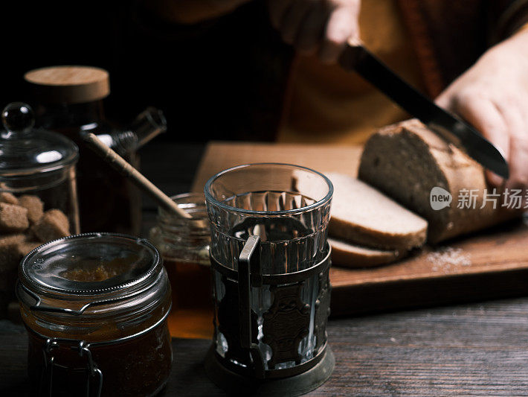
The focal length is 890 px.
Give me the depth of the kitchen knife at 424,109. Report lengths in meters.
0.807 m

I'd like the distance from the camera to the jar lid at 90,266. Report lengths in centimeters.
57.7 cm

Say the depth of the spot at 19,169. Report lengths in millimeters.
631 mm

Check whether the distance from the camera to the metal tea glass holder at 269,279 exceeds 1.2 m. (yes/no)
no

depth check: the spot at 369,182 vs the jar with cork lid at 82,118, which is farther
the spot at 369,182

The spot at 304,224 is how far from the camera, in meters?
0.580 m

